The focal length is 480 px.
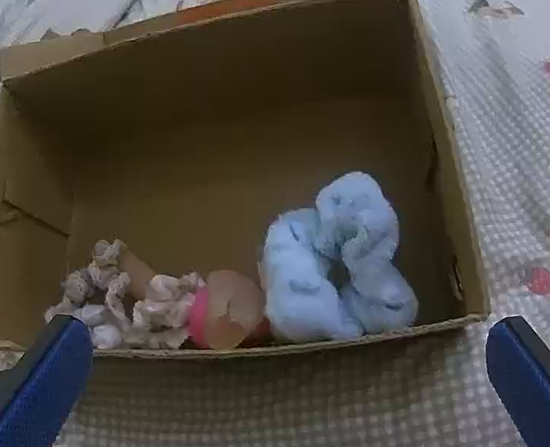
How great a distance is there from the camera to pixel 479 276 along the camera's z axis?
0.187m

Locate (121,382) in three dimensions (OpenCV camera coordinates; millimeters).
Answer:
(-95, 99, 273)

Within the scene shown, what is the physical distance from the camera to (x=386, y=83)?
0.316 meters

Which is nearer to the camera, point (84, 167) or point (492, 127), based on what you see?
point (492, 127)

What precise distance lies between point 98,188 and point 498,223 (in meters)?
0.295

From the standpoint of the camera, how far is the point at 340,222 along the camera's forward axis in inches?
9.11

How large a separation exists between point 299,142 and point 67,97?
0.561 feet

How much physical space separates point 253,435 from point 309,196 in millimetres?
157

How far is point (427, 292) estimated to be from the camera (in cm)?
26.6

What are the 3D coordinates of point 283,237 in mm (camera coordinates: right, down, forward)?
(4, 8, 250)

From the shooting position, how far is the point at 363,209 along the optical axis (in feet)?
0.747

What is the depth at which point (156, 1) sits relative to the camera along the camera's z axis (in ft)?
2.347

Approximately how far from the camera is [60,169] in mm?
350

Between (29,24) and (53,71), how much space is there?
1.511ft

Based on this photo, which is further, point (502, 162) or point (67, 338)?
point (502, 162)

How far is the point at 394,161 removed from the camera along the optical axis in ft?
1.017

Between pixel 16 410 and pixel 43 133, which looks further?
pixel 43 133
